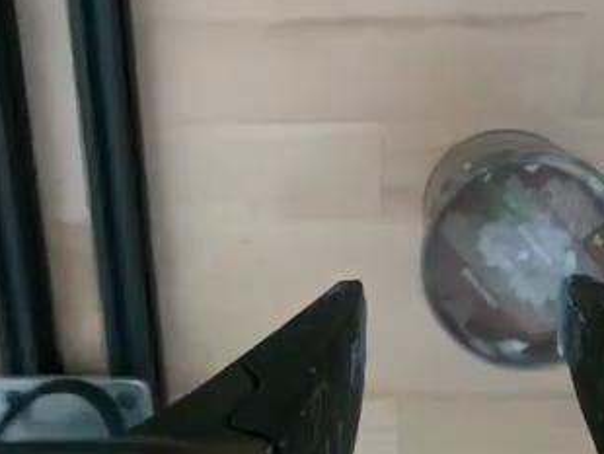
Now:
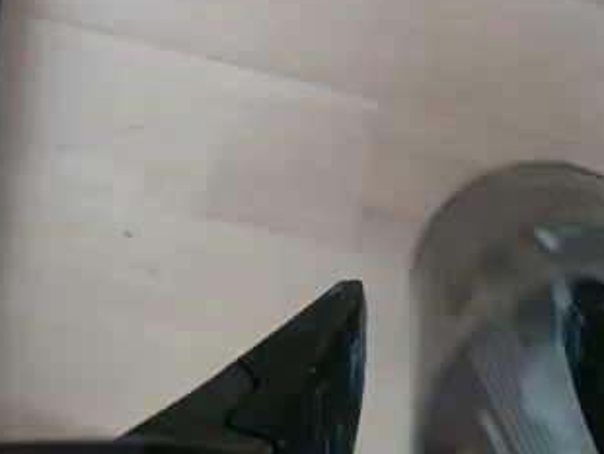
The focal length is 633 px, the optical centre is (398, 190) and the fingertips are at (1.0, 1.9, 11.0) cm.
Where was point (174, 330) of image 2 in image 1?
[286, 296]
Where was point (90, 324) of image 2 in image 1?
[234, 304]
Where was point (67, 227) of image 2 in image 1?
[212, 244]
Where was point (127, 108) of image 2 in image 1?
[228, 165]
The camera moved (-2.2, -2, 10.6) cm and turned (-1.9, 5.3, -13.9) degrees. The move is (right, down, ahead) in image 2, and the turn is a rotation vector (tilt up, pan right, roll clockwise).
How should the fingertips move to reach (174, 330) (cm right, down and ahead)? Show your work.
Match in image 1: (286, 296)
Lens distortion: small
Without the rotation = (286, 296) rotated by (1.9, -5.3, 13.9) degrees = (205, 239)
Shift in y = 239 - 330 = -91 px
Pixels from centre = 239 - 190 = 49 px
Depth = (focal length × move down - pixels from centre × move ahead) / shift = (633 × (-2) - 49 × 10.6) / (-91) = (-1266 - 519.4) / (-91) = -1785.4 / (-91) = 19.6 cm
Right of the camera = (x - centre x) × depth / focal length = (174 - 398) × 19.6 / 633 = -6.9 cm
Down from the camera = (y - centre y) × depth / focal length = (330 - 190) × 19.6 / 633 = 4.3 cm
From the fingertips = (right, down, depth) - fingertips = (-6.9, 4.3, 19.6) - (1.0, 1.9, 11.0) = (-7.9, 2.4, 8.6) cm
Between the fingers? no
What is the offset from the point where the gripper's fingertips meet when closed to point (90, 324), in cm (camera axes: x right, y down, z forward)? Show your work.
Match in image 1: (234, 304)
Lens distortion: small
Without the rotation = (234, 304) rotated by (1.9, -5.3, 13.9) degrees = (150, 235)
Shift in y = 235 - 324 = -89 px
Pixels from centre = 235 - 190 = 45 px
Depth = (focal length × move down - pixels from centre × move ahead) / shift = (633 × (-2) - 45 × 10.6) / (-89) = (-1266 - 477) / (-89) = -1743 / (-89) = 19.6 cm
Right of the camera = (x - centre x) × depth / focal length = (90 - 398) × 19.6 / 633 = -9.5 cm
Down from the camera = (y - centre y) × depth / focal length = (324 - 190) × 19.6 / 633 = 4.1 cm
From the fingertips = (right, down, depth) - fingertips = (-9.5, 4.1, 19.6) - (1.0, 1.9, 11.0) = (-10.5, 2.2, 8.6) cm
Between the fingers? no
